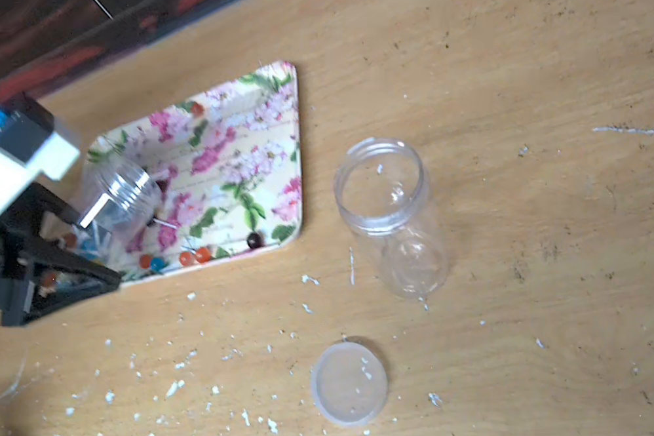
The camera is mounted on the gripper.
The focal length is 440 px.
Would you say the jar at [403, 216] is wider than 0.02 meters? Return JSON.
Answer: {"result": true}
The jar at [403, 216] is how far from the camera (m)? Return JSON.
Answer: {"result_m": 0.237}
